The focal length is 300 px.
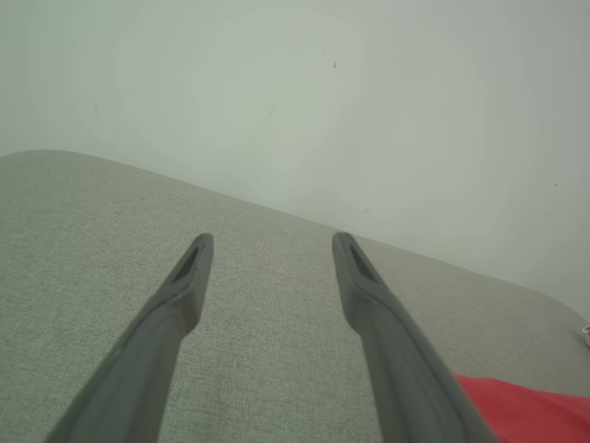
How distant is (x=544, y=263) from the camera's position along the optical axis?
795 mm

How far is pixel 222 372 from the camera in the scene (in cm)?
20.3

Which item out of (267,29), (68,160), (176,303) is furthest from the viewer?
(267,29)

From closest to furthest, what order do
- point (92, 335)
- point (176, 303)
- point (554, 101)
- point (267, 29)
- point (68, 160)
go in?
point (176, 303) < point (92, 335) < point (68, 160) < point (267, 29) < point (554, 101)

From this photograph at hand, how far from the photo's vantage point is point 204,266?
0.092 m

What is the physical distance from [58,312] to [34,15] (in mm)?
591

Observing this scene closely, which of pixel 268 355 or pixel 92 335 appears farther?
pixel 268 355

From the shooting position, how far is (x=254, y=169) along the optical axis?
628mm

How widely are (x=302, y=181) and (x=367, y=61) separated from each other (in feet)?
0.828

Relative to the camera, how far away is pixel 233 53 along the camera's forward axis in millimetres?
537

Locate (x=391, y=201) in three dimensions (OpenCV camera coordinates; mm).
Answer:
(215, -44, 686)

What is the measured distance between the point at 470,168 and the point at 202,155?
57.2cm

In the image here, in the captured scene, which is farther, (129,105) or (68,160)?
(129,105)

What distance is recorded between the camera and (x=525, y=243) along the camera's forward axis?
2.506 feet

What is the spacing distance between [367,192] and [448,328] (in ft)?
1.227

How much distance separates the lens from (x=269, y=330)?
0.812 ft

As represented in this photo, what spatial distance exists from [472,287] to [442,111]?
346 mm

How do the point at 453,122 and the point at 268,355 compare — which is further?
the point at 453,122

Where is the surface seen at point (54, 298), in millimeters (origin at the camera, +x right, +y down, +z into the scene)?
(-179, 57, 200)

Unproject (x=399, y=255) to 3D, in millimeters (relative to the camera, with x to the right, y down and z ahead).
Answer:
(175, 57, 509)

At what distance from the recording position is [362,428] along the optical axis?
207 millimetres

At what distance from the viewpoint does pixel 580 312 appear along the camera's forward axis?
0.883 metres

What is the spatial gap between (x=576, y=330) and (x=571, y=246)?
0.381 meters
